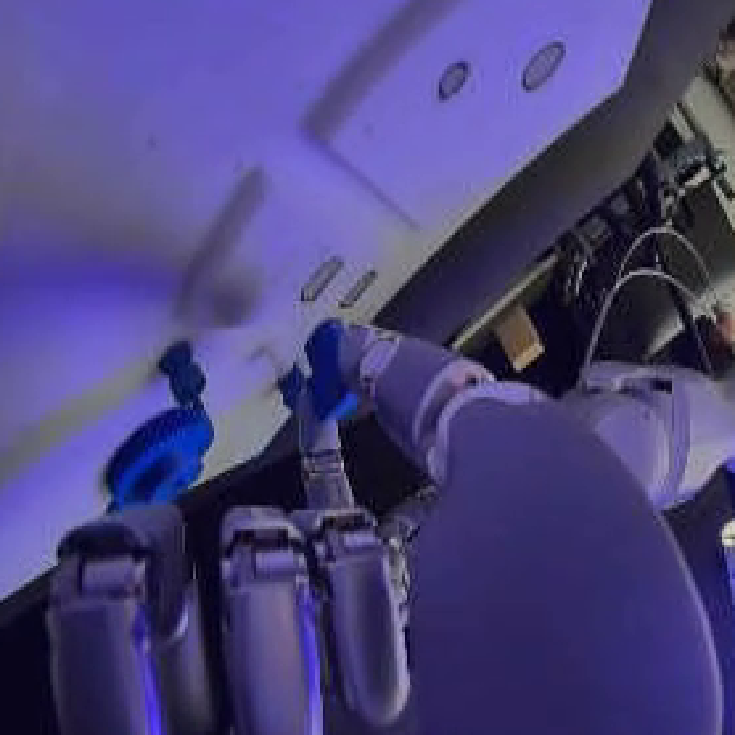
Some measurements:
Compute the depth of the point at (403, 162) in camera coordinates. Measure in centimetres. Digits only. Answer: 13.0
how far away is the point at (149, 352) from the camera in this shot
Measure in centimetres. Digits only. Answer: 12.1
how far away is the point at (479, 117) from the camera in this shot
Measure in centimetres. Digits only. Answer: 13.2
Can you tell if the point at (339, 88) is more than 4 cm away from the camera? True or false? Answer: true
Are the camera and the point at (165, 152) separated by more than 9.8 cm? True or false? Answer: false
How far into the scene is the point at (448, 141), counting from the camera? Measure in centimetres. Digits only. Answer: 13.5
